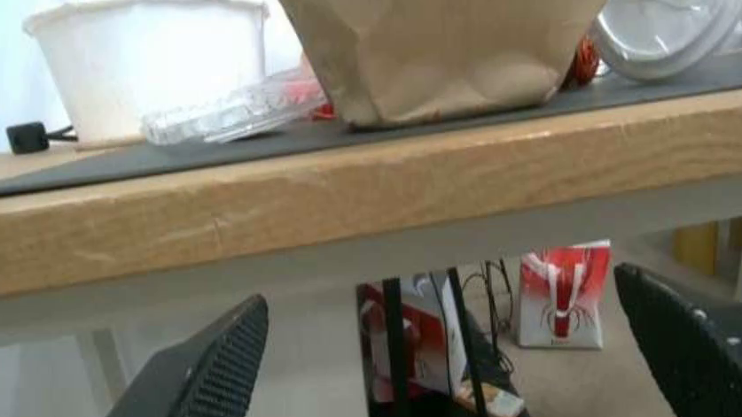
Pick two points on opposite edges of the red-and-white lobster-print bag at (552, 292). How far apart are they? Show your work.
Physical size ≈ 26.7 cm
Edge pixels: (519, 292), (601, 294)
Apparent size = √((601 − 519)² + (294 − 292)²) = 82 px
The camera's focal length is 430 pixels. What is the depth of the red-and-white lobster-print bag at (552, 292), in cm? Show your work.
Depth = focal length × physical size ÷ apparent size = 430 × 26.7 ÷ 82 = 140.0 cm
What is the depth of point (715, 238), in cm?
190.4
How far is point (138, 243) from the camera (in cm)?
13.9
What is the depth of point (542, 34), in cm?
18.1
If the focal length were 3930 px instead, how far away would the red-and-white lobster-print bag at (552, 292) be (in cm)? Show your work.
Depth = focal length × physical size ÷ apparent size = 3930 × 26.7 ÷ 82 = 1279.6 cm
